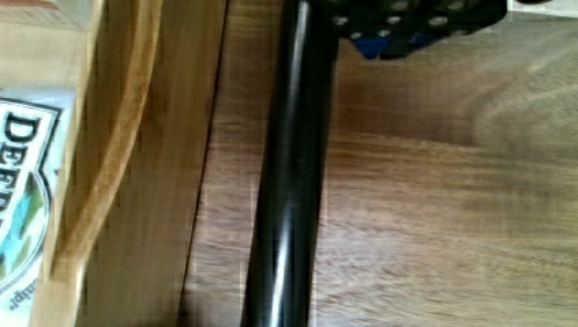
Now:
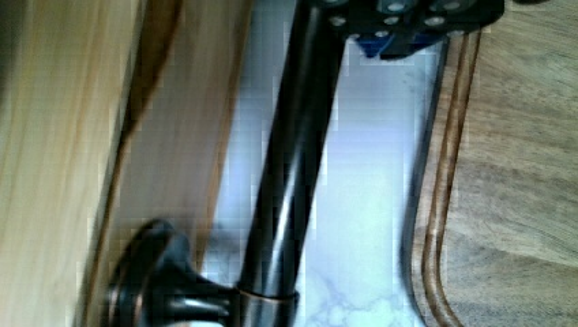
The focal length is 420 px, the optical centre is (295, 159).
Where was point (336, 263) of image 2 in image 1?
out of view
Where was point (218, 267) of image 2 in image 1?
out of view
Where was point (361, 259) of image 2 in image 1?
out of view
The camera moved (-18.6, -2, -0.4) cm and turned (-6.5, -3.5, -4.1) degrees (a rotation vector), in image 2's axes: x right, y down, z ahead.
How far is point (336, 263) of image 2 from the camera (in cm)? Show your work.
In image 1: out of view, so can't triangulate
Depth ≈ 23.3 cm
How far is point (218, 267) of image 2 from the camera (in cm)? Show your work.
In image 1: out of view, so can't triangulate
Depth ≈ 23.5 cm
